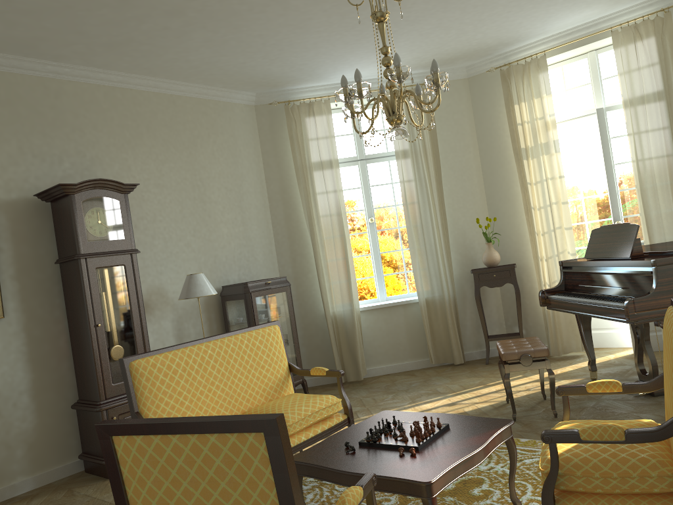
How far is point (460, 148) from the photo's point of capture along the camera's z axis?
287 inches

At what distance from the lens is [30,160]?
5.05m

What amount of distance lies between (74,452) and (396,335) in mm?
3757

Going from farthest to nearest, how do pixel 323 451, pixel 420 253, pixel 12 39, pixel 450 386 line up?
pixel 420 253, pixel 450 386, pixel 12 39, pixel 323 451

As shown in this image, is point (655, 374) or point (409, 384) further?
point (409, 384)

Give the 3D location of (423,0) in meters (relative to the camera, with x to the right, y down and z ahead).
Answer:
(0.76, -2.19, 5.06)

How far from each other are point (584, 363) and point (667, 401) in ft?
13.1

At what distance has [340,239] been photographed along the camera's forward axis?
6.93 meters

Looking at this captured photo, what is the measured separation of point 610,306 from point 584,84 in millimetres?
3367

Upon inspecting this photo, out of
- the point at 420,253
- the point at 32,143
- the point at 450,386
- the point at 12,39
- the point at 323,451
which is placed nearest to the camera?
the point at 323,451

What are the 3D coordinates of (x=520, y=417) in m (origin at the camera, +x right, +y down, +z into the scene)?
(1.49, 1.34, 4.72)

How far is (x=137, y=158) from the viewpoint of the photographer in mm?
5836

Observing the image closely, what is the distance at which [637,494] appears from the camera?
2.25 m

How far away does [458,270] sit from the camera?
23.8 ft

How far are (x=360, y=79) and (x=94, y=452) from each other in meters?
3.73

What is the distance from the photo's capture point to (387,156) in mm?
7565

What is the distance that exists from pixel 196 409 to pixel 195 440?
2.13 m

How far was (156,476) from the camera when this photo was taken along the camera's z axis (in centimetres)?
181

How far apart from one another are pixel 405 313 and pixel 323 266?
1.19m

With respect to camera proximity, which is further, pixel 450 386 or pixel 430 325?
pixel 430 325

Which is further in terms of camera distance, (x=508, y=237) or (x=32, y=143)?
(x=508, y=237)

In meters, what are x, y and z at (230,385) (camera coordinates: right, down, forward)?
(-0.72, 0.91, 3.98)

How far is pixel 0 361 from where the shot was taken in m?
4.69
